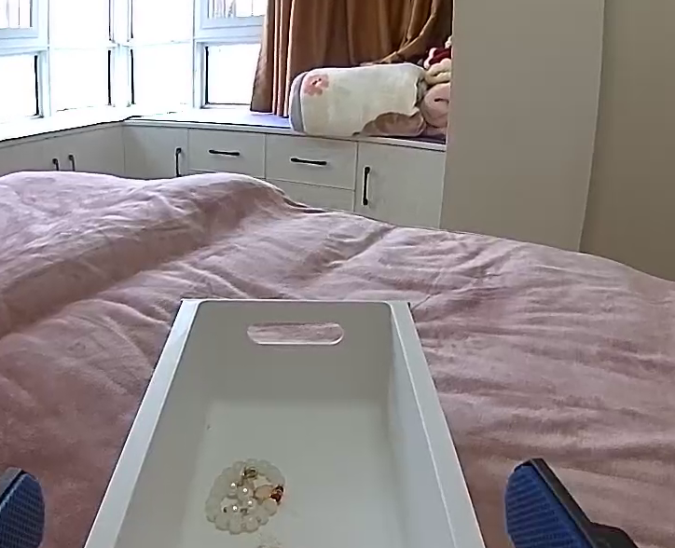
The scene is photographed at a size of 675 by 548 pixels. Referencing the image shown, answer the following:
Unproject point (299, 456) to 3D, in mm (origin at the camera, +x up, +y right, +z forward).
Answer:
(-142, -28, 430)

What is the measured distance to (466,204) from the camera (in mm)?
1464

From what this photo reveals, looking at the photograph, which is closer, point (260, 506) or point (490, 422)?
point (260, 506)

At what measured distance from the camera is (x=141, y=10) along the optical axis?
281.9 cm

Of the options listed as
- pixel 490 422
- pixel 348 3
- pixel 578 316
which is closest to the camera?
pixel 490 422

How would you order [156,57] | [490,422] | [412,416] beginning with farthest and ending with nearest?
[156,57] > [490,422] > [412,416]

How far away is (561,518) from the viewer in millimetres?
96

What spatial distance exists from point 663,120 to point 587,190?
0.917 feet

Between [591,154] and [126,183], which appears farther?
[591,154]

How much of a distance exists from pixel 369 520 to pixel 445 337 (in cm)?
28.3

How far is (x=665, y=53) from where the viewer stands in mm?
1181

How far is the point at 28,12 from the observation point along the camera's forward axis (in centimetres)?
232.9

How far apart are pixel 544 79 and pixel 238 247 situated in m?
0.920

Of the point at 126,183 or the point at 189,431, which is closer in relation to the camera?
the point at 189,431

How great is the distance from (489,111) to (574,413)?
1.049 metres

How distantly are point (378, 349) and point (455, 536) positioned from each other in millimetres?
239

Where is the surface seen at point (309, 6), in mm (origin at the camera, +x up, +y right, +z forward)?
(1114, -93, 2208)

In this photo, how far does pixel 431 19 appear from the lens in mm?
1966

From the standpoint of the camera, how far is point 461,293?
729mm

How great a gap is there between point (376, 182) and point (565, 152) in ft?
2.328

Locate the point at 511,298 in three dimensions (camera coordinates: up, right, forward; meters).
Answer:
(-0.030, 0.222, 0.706)

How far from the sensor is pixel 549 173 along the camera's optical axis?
135.0cm

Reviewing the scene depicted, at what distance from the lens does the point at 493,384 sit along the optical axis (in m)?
0.521
